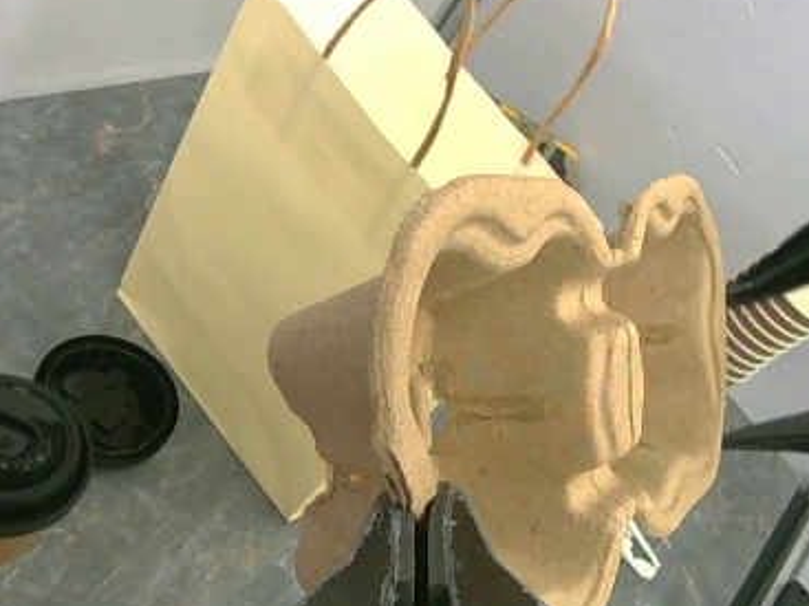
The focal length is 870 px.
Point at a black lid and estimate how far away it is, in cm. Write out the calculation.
Pixel: (115, 384)
Edge pixels: (75, 338), (156, 451)
Size in pixels = sqrt((156 - 75)^2 + (451 - 338)^2) = 139 px
Physical size ≈ 8.9 cm
Distance = focal length * physical size / size in pixels = 870 * 8.9 / 139 = 55.7 cm
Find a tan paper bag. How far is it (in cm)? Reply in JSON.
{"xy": [316, 137], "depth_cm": 45.2}
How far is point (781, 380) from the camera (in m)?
1.01
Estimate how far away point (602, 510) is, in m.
0.21
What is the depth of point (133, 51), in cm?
74.8
